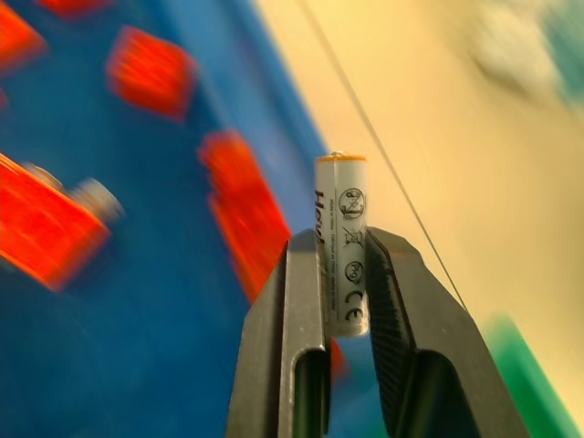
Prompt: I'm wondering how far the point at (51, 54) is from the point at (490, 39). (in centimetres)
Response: 33.7 cm

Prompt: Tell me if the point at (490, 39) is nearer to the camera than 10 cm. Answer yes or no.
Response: No

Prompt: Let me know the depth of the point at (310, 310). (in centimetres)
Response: 6.5 cm

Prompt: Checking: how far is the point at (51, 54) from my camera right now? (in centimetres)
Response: 18.5 cm

